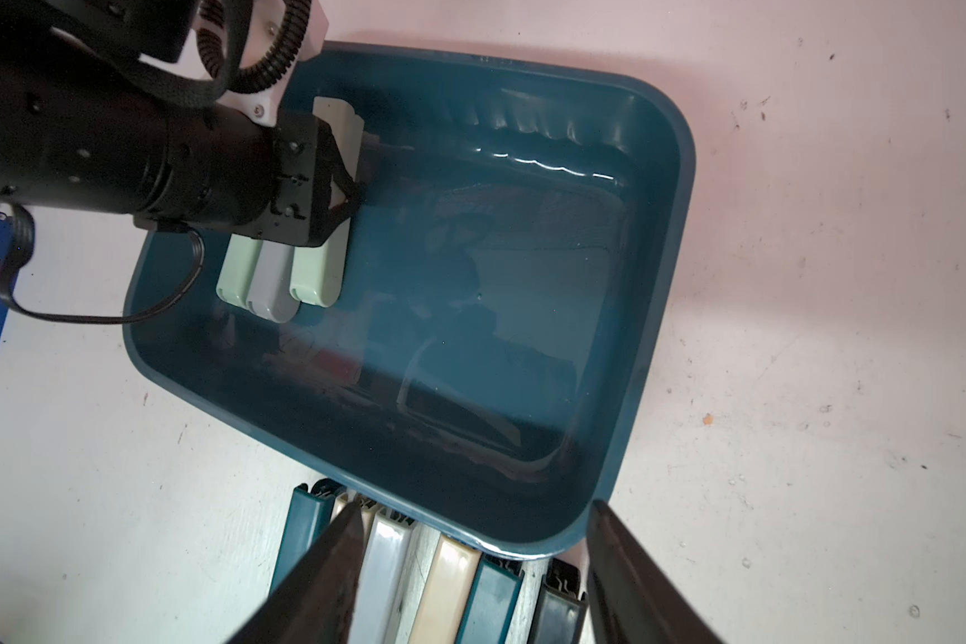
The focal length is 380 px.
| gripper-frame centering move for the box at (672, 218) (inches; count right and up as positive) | (+3.8, +1.6) |
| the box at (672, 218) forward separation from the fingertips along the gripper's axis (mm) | 126 |
